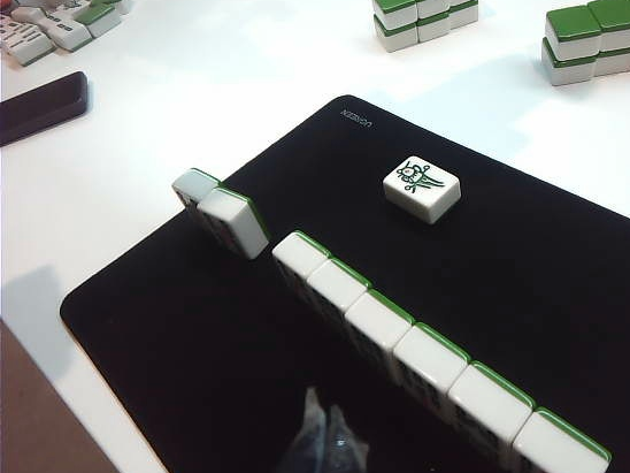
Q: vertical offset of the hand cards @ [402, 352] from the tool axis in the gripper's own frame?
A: Down by 10.4 centimeters.
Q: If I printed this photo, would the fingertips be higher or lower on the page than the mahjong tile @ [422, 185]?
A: Lower.
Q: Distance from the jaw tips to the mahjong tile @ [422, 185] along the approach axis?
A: About 24.5 centimeters.
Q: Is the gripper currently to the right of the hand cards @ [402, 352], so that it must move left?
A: No.
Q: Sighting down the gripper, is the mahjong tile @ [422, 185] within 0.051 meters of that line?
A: No.
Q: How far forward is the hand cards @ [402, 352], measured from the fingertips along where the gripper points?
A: About 11.4 centimeters.
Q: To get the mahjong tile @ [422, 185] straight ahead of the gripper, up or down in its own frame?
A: Down.
